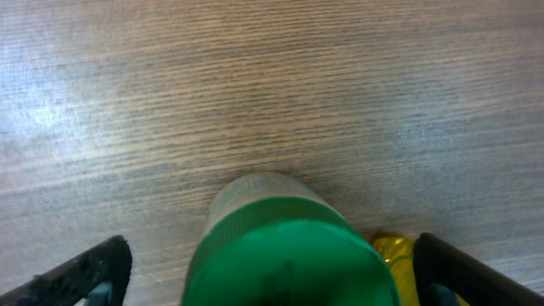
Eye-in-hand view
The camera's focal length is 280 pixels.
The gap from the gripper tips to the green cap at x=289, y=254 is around 2.2 centimetres.
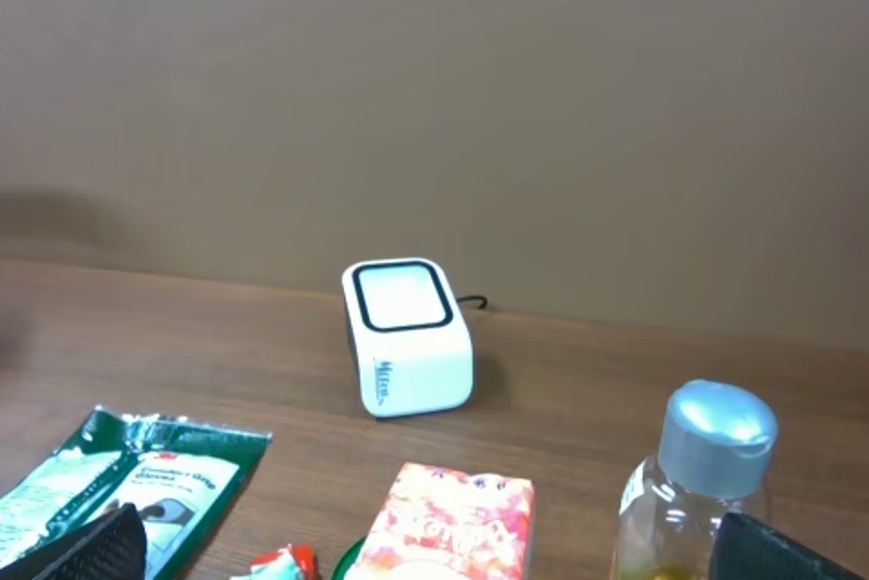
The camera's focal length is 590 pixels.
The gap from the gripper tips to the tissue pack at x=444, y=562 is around 9.8 centimetres.
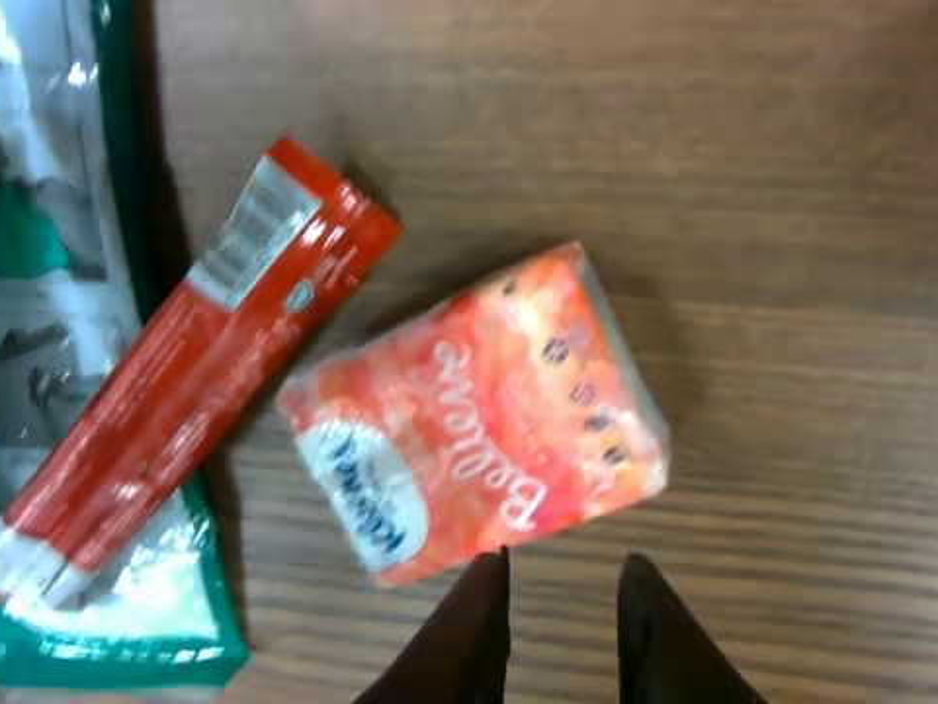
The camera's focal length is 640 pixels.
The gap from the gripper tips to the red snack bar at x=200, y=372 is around 10.6 centimetres.
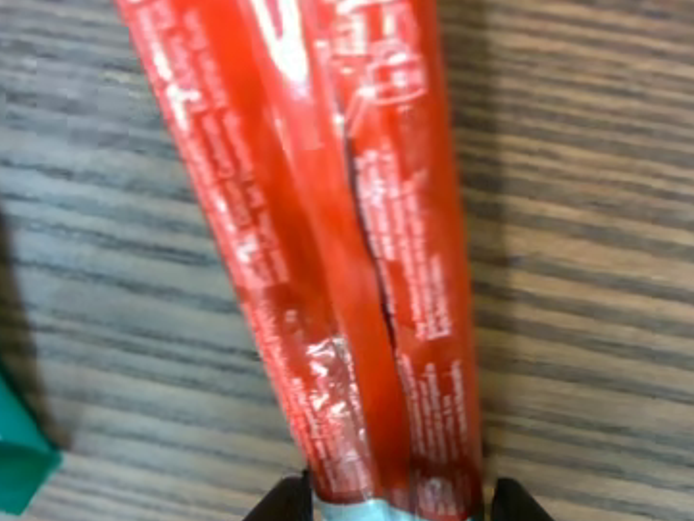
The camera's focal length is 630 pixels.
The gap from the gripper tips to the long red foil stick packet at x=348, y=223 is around 4.9 centimetres.
